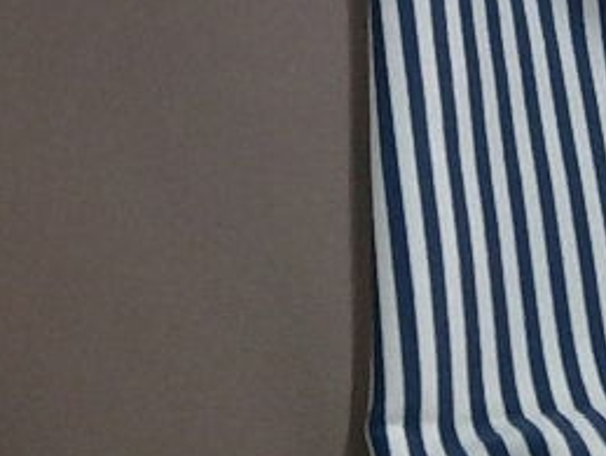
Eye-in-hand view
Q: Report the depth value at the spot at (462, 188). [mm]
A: Roughly 206 mm
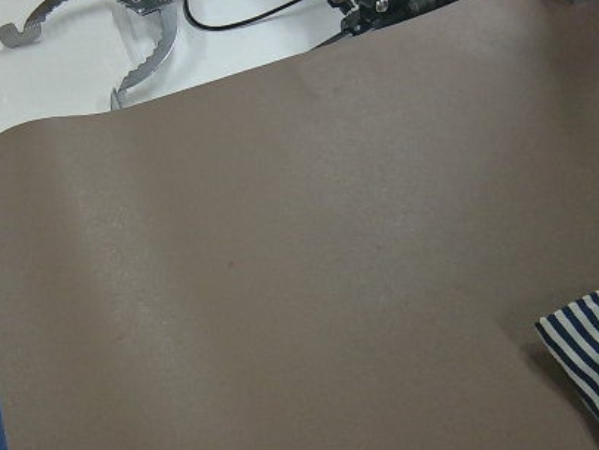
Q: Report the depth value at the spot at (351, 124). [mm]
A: Roughly 372 mm
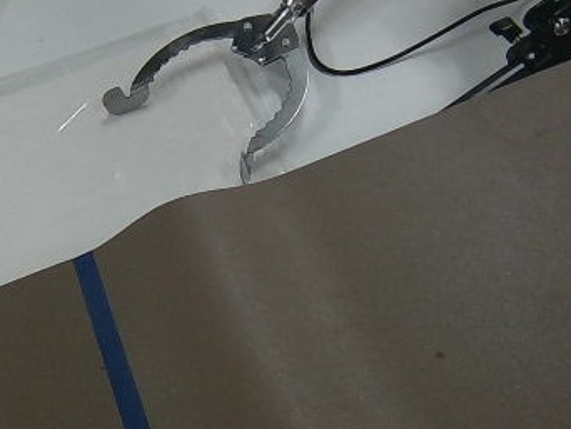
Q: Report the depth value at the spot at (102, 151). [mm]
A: Roughly 546 mm
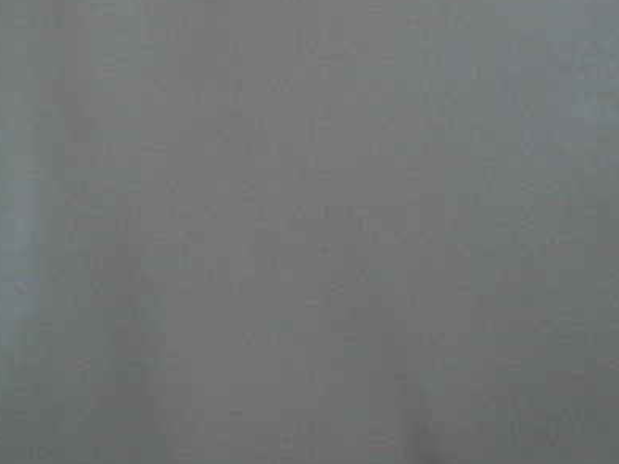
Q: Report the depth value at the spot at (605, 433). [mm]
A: Roughly 208 mm
